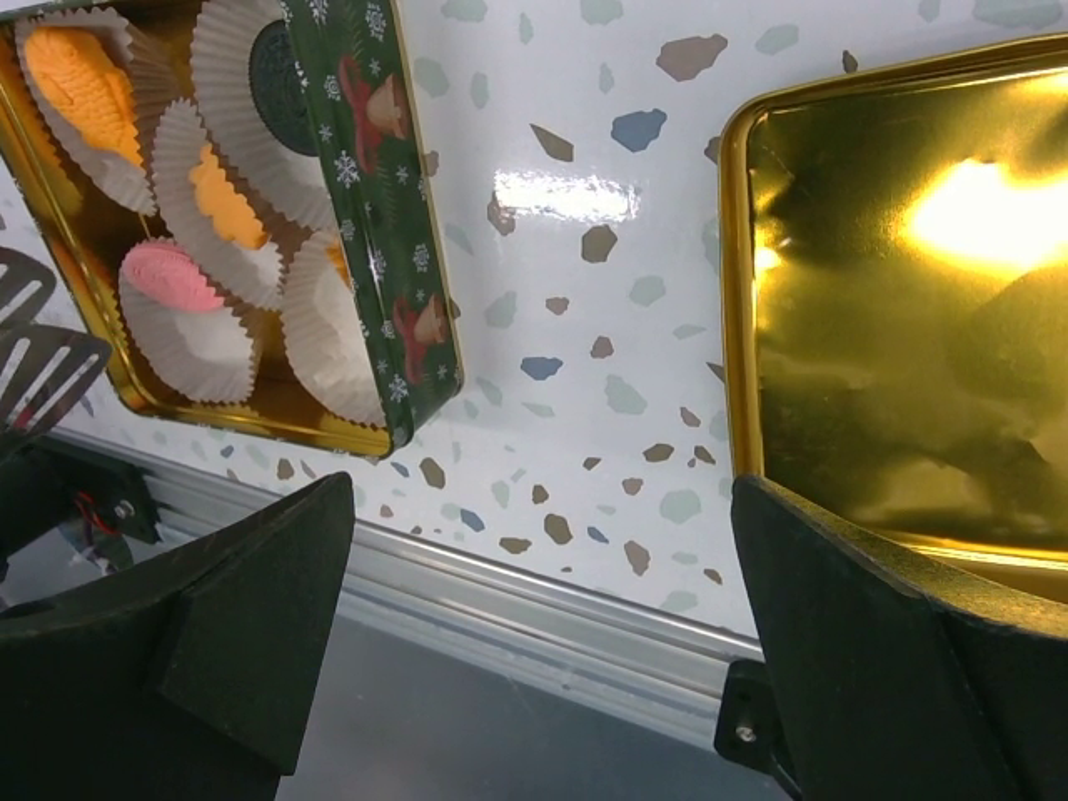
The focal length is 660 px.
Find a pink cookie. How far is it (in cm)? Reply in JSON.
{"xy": [169, 276], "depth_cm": 29.9}
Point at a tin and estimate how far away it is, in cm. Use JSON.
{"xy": [376, 219], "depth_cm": 22.9}
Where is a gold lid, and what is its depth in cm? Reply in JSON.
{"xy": [901, 301], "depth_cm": 20.6}
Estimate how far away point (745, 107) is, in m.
0.187
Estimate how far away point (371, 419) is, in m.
0.286
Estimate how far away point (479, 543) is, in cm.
35.1
